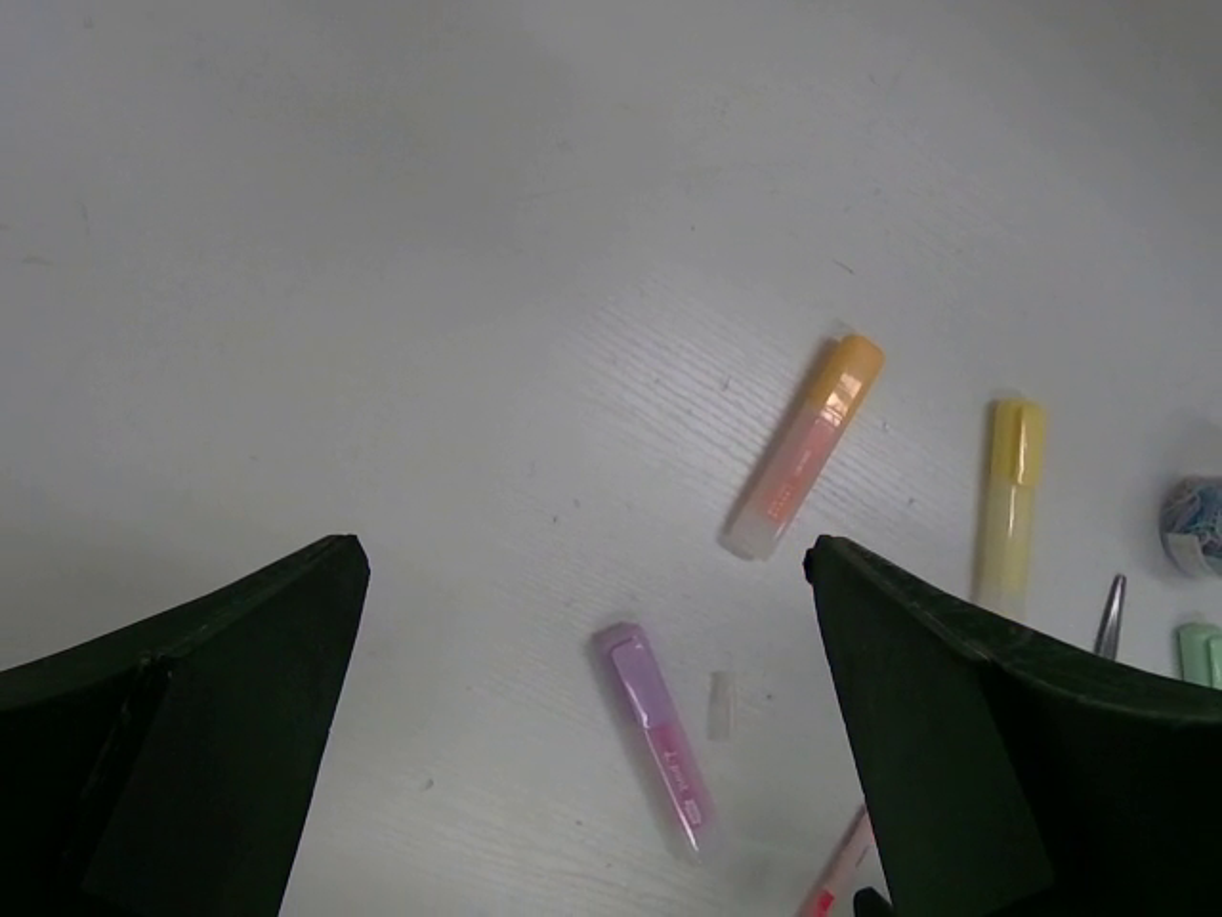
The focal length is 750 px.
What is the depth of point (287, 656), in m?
0.115
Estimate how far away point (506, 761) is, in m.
0.334
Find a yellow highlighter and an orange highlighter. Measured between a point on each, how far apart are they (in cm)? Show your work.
Yellow highlighter: at (1016, 467), depth ≈ 37.8 cm
Orange highlighter: at (791, 469), depth ≈ 35.1 cm
Offset in the image plane ≈ 12.2 cm
Depth offset = 37.8 - 35.1 = 2.7 cm
Distance = √(offset in the image plane² + depth offset²) = √(12.2² + 2.7²) = 12.5 cm
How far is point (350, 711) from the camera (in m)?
0.318
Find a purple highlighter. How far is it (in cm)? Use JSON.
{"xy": [621, 644], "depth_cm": 33.1}
